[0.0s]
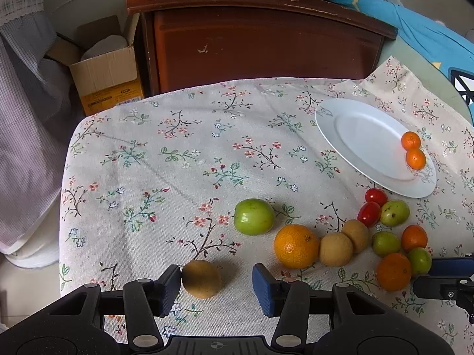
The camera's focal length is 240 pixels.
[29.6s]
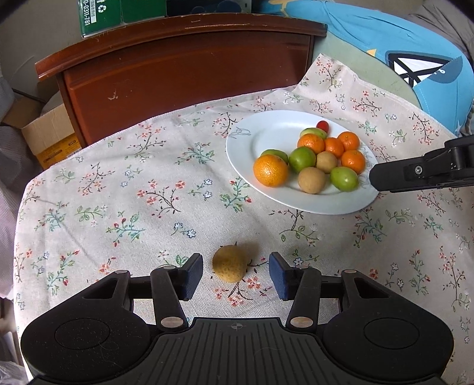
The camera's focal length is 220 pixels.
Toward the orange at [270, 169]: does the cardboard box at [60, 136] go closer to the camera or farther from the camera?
Closer
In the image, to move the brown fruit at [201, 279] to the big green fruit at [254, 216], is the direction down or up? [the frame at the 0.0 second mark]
Up
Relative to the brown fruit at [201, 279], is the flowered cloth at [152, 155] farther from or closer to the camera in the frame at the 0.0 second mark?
Farther
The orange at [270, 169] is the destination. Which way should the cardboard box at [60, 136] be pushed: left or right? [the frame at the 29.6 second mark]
Right
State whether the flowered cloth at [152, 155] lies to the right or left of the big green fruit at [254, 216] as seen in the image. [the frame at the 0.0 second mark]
Left
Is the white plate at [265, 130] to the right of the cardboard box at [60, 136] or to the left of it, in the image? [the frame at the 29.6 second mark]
Right
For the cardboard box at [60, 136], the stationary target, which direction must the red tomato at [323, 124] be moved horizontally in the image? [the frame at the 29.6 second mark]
Left
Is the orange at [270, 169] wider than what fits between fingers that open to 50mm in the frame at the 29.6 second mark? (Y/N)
N
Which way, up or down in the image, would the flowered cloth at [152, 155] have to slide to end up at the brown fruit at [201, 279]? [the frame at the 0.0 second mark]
Down
